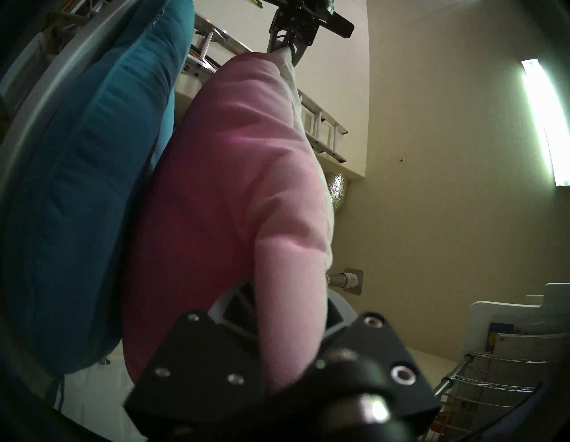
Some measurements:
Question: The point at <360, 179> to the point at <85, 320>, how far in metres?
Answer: Estimated: 2.89 m.

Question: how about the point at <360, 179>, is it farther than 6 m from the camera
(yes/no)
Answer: No.

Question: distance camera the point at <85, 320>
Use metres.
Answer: Looks like 0.12 m.

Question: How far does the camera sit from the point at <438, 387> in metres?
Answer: 0.40 m.

